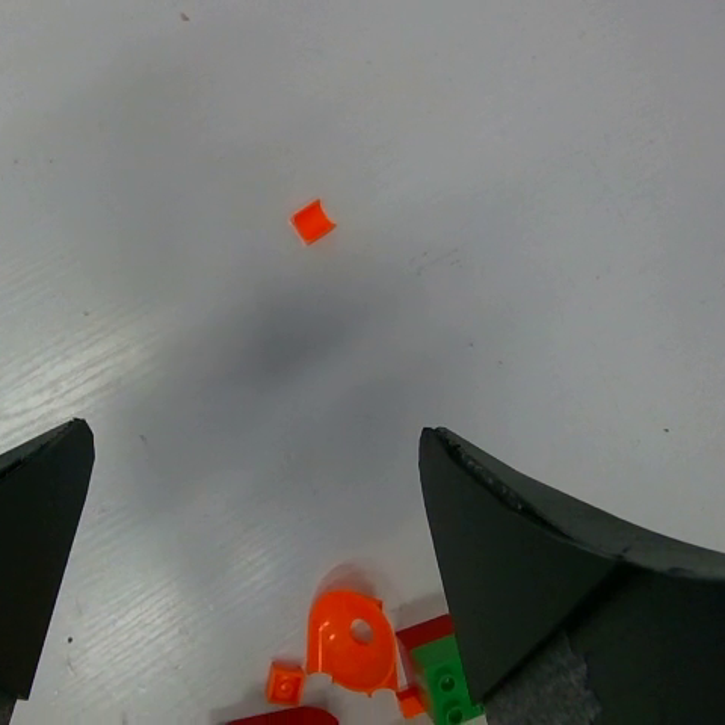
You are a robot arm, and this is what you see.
If you want to line up with the green brick at column 449, row 697, is it a left or a right move? right
Please tell me the depth of the green brick at column 449, row 697 as seen from the camera. (Unit: cm) Just the number. 27.1
